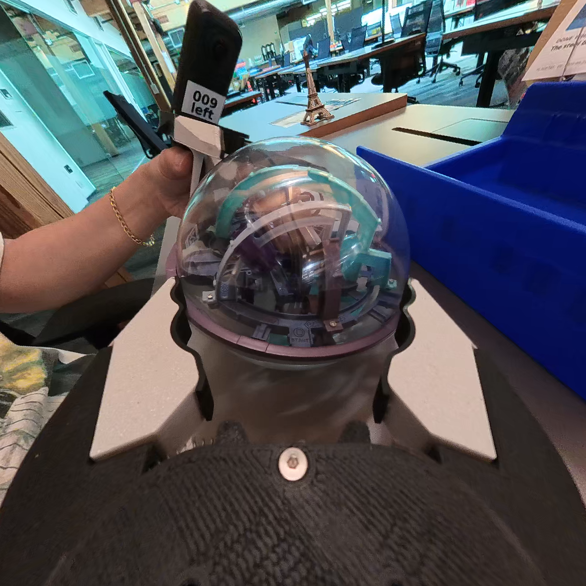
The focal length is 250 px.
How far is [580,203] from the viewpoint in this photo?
0.867 ft

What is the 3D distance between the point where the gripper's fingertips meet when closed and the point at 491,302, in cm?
15.3

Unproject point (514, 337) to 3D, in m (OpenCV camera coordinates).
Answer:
(0.160, 0.032, 0.177)

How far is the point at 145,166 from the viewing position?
27.3 cm

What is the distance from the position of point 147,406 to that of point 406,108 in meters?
0.955

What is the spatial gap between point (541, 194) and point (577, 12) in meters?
0.179

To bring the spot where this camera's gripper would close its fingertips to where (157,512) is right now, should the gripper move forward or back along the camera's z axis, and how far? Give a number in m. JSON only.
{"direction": "back", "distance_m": 0.109}

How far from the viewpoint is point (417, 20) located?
3.080 metres

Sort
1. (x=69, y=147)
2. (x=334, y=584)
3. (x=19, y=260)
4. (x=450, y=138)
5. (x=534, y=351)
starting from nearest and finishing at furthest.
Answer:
(x=334, y=584)
(x=534, y=351)
(x=19, y=260)
(x=450, y=138)
(x=69, y=147)

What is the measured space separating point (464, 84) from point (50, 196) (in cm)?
526.6

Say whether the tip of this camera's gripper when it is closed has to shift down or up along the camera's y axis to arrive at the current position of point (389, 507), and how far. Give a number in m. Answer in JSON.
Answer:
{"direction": "down", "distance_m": 0.053}

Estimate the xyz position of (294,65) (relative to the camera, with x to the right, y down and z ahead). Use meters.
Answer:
(0.021, -4.511, 4.875)

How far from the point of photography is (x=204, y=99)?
242 mm

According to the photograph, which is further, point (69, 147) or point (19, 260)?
point (69, 147)

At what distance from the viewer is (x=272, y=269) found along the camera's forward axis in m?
0.117

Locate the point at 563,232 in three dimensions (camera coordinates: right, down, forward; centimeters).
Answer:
(12.8, -2.9, 11.6)

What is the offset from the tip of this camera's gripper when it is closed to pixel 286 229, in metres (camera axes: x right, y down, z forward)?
(-0.003, -0.016, -0.037)

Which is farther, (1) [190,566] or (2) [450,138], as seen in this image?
(2) [450,138]

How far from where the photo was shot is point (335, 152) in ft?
0.448

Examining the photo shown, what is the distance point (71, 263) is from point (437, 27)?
19.742 ft

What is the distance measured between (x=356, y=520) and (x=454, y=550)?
0.015 m

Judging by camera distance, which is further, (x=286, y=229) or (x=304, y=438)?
(x=304, y=438)

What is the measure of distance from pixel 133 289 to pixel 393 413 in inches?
19.17

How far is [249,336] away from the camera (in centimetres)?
11.8

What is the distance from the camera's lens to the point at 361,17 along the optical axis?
15.266 feet

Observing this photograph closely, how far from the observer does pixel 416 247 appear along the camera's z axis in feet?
0.820

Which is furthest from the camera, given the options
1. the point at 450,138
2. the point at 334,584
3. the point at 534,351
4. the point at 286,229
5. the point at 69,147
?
the point at 69,147
